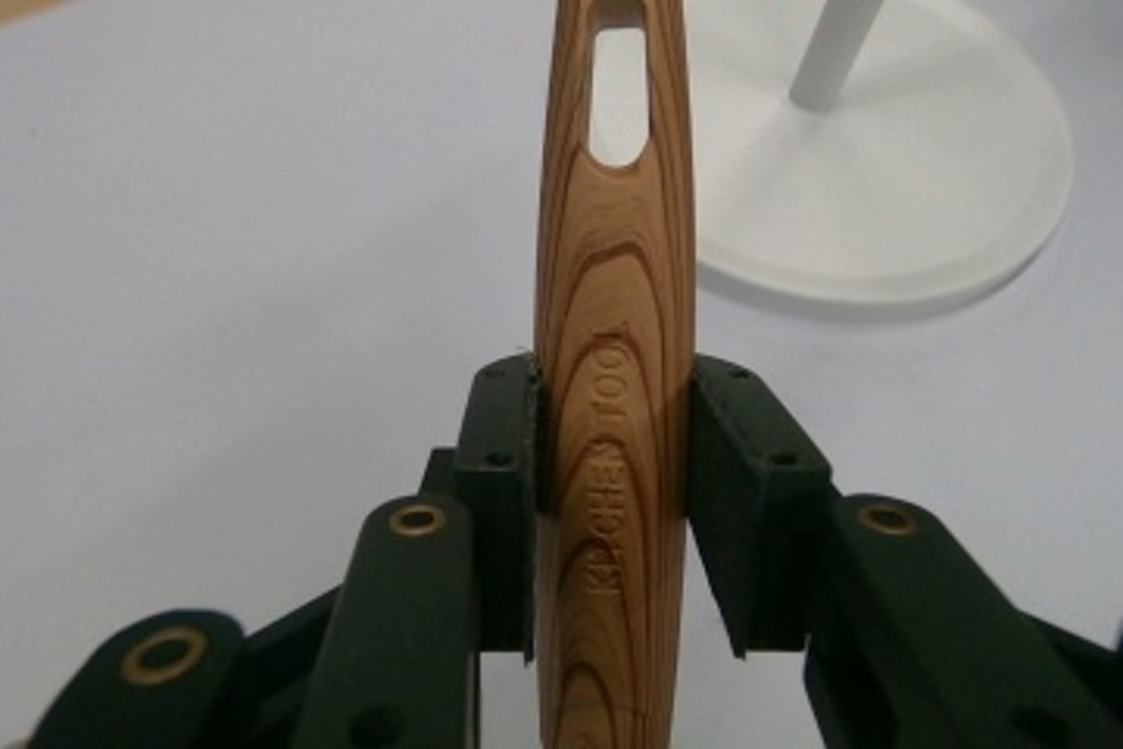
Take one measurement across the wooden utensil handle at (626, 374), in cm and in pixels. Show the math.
Real span ~ 2.1 cm
Opposite edges: (541, 374), (690, 374)
Span in pixels = 690 - 541 = 149 px
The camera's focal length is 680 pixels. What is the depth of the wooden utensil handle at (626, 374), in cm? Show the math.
Depth = focal length * real span / span in pixels = 680 * 2.1 / 149 = 9.6 cm
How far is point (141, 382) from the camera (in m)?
0.220
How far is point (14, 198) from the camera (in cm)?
25.7
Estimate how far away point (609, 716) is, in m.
0.092
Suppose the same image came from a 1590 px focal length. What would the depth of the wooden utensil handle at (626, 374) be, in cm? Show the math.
Depth = focal length * real span / span in pixels = 1590 * 2.1 / 149 = 22.4 cm
